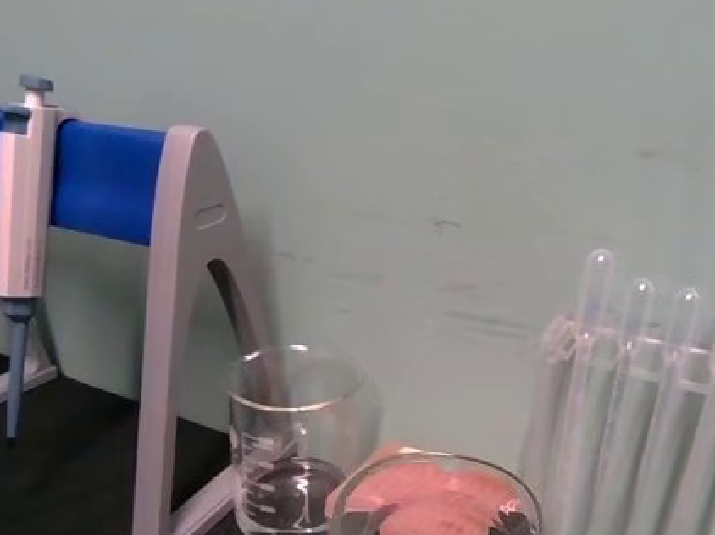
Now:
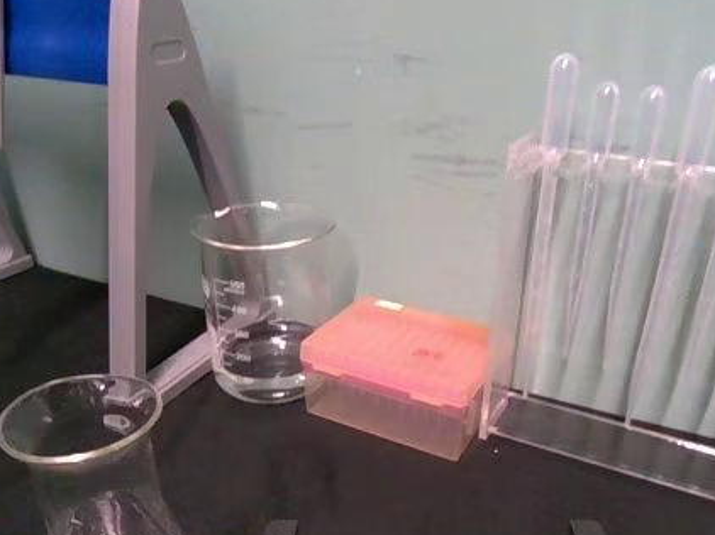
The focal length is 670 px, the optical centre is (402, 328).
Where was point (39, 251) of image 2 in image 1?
[64, 361]
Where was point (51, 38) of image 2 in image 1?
[98, 197]
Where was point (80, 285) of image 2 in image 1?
[103, 400]
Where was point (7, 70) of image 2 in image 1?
[52, 222]
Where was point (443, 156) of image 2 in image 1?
[473, 316]
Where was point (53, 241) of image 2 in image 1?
[78, 353]
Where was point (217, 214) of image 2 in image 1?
[247, 357]
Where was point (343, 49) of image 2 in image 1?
[378, 209]
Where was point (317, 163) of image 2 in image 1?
[347, 309]
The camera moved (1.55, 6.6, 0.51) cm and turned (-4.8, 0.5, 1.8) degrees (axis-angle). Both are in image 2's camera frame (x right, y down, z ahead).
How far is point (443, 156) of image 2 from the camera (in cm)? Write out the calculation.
Same point in image 1: (473, 316)
Lens distortion: small
Without the rotation = (473, 316) rotated by (4.8, -0.5, -1.8) degrees = (466, 258)
Parallax in y = 258 - 156 = 102 px
Pixels from centre = 258 - 328 = -70 px
Depth = (focal length * move down - pixels from centre * move ahead) / parallax = (670 * 6.6 - (-70) * 0.51) / 102 = (4422 - (-35.7)) / 102 = 4457.7 / 102 = 43.7 cm
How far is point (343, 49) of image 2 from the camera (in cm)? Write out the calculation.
Same point in image 1: (378, 209)
Lens distortion: small
Without the rotation = (378, 209) rotated by (4.8, -0.5, -1.8) degrees = (367, 151)
Parallax in y = 151 - 49 = 102 px
Pixels from centre = 151 - 328 = -177 px
Depth = (focal length * move down - pixels from centre * move ahead) / parallax = (670 * 6.6 - (-177) * 0.51) / 102 = (4422 - (-90.27)) / 102 = 4512.27 / 102 = 44.2 cm
